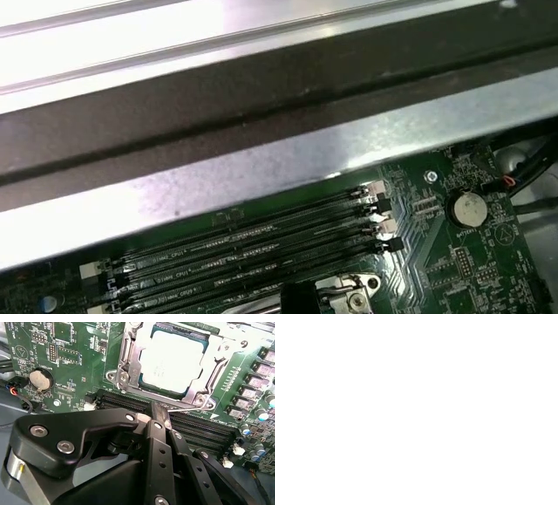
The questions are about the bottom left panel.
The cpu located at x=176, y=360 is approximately 4.9 cm in width.
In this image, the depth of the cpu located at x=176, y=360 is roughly 14.8 cm.
